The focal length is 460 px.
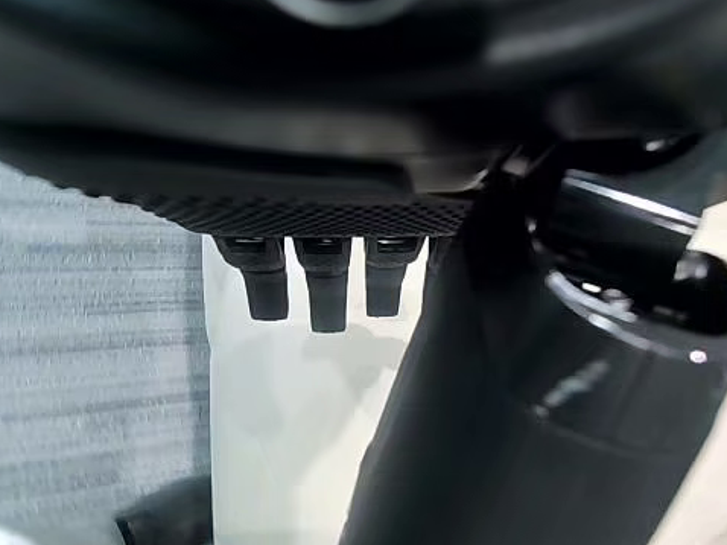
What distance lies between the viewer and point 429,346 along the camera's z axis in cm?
7.5

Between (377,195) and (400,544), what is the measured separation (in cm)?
5.9

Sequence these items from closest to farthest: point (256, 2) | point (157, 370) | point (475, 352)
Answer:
point (256, 2), point (475, 352), point (157, 370)

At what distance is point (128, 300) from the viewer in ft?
2.138

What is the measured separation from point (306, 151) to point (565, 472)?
5.5 centimetres

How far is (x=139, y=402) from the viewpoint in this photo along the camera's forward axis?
2.022 feet

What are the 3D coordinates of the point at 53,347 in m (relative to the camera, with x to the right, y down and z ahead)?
(-0.404, 0.099, 0.613)

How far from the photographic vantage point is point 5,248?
2.078ft

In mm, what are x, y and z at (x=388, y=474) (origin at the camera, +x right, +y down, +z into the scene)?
(5, 36, 81)

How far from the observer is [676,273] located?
0.205 feet

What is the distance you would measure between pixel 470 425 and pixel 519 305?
0.064 ft

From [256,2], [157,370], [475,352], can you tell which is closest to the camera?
[256,2]

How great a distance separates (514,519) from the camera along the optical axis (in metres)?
0.065

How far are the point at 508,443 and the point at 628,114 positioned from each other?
1.79 inches

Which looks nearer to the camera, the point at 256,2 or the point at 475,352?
the point at 256,2

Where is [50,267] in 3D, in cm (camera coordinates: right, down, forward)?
(-42.5, -0.7, 64.1)

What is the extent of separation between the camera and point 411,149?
2.43 inches

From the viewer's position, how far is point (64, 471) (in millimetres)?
564

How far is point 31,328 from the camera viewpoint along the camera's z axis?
61.4cm

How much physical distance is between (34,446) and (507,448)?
26.84 inches

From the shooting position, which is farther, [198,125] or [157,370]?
[157,370]

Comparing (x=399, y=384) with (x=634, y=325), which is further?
(x=399, y=384)

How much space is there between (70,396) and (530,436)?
0.683 m
